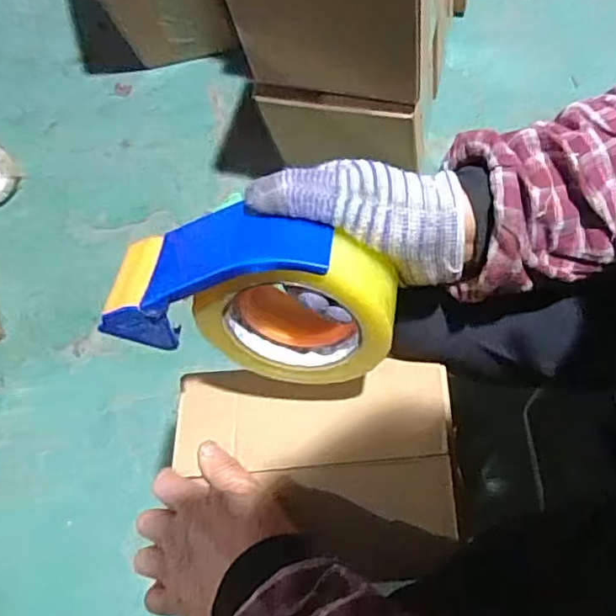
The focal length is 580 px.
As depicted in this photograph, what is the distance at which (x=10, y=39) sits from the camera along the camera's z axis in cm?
108.9

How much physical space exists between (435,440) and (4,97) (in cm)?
95.7

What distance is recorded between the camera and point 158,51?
96.3 cm

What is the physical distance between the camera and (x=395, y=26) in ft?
1.912

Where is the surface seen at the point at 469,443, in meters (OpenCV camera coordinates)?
(0.201, 0.168, 0.682)

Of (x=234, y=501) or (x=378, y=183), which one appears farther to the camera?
(x=234, y=501)

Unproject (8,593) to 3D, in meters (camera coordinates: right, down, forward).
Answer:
(-0.346, 0.343, 0.757)

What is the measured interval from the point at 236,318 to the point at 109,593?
1.726 feet

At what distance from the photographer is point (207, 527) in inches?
14.51

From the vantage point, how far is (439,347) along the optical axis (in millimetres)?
393

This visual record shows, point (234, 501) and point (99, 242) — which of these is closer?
point (234, 501)

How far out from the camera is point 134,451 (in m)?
0.787

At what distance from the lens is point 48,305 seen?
35.29 inches

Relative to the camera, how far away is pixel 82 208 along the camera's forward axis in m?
0.934

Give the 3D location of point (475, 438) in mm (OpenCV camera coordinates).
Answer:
(210, 162, 685)

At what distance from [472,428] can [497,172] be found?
1.507 ft

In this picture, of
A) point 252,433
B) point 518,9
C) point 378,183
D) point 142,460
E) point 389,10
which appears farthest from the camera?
point 518,9

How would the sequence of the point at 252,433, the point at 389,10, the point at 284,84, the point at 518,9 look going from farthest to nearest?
the point at 518,9 > the point at 284,84 > the point at 389,10 > the point at 252,433

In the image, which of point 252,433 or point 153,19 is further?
point 153,19

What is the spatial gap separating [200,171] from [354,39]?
36.3 cm

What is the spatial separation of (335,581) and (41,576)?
1.929 feet

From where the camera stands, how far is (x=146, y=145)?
952mm

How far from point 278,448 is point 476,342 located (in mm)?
157
